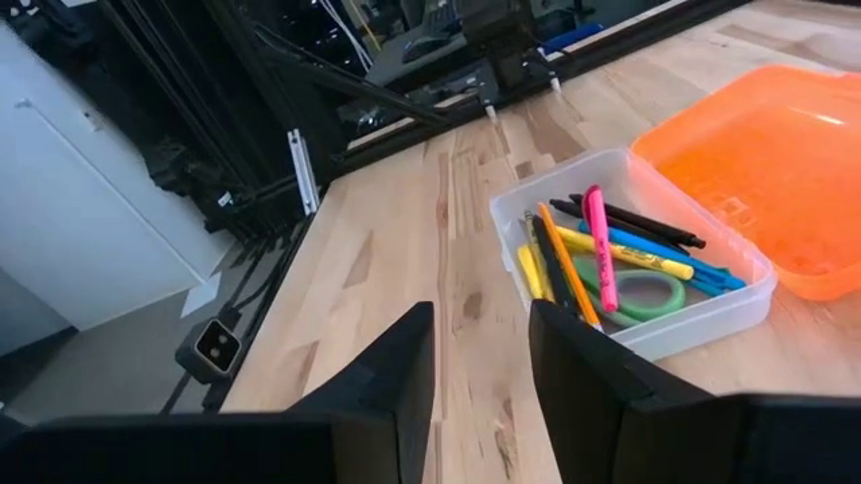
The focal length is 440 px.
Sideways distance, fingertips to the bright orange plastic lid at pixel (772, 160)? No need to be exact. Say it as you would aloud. Right by two hundred forty-six millimetres.
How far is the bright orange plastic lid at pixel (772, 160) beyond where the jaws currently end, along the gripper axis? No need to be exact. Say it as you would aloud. Two hundred thirty-eight millimetres.
